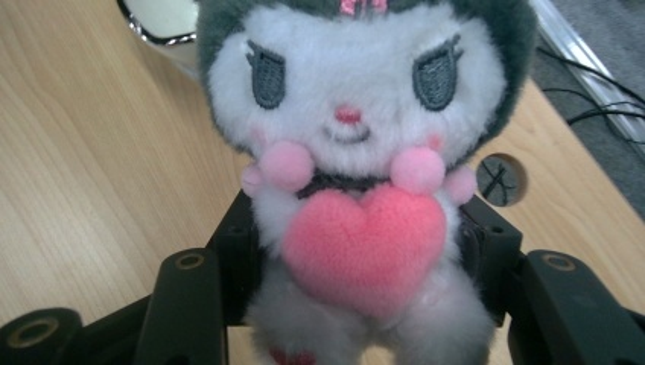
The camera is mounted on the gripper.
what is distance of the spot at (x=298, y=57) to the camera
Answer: Roughly 64 mm.
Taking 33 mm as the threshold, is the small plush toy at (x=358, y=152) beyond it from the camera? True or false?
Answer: true
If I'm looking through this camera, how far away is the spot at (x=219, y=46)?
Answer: I'd say 68 mm.
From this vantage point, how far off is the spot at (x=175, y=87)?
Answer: It's roughly 293 mm from the lens.
